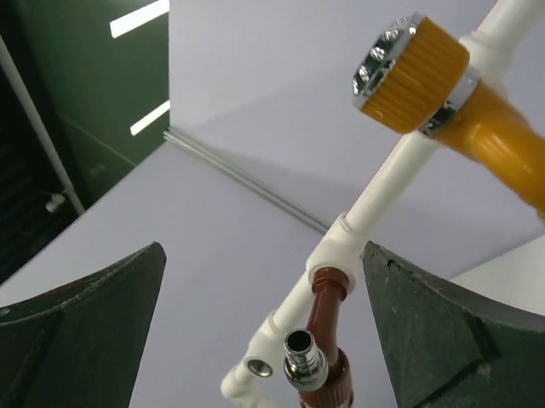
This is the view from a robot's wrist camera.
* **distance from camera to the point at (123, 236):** 89.1 cm
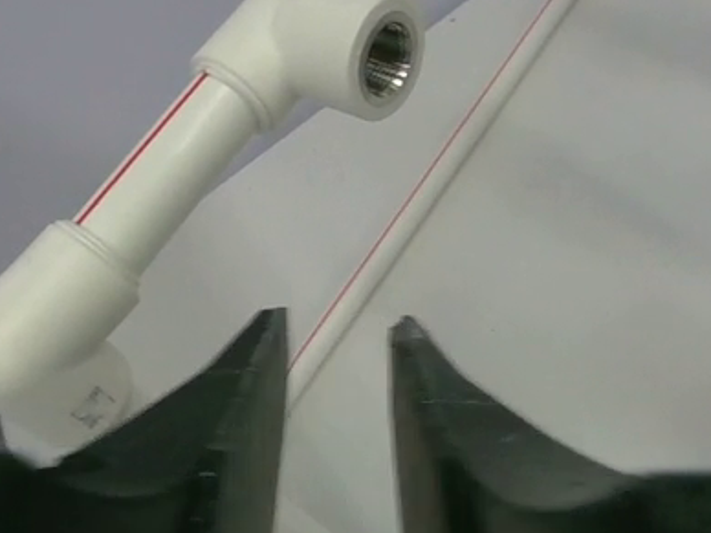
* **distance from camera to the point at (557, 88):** 69.4 cm
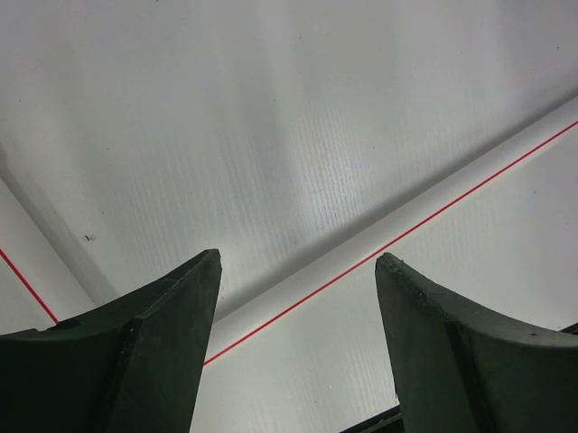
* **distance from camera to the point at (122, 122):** 21.4 cm
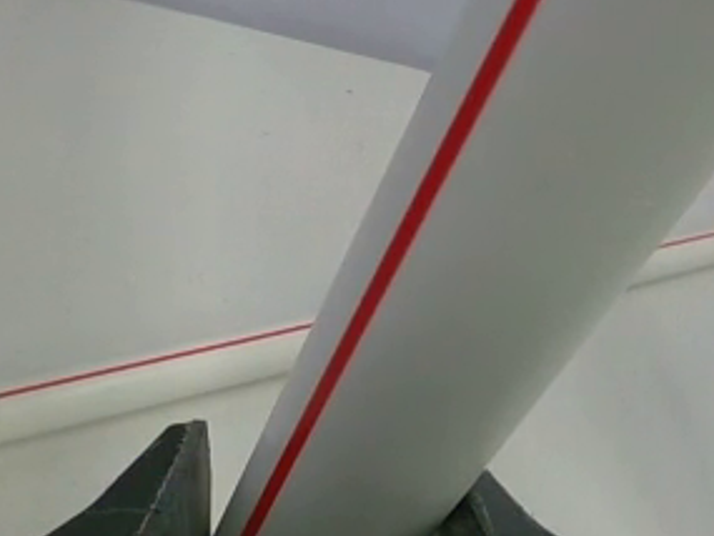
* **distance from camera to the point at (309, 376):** 10.4 cm
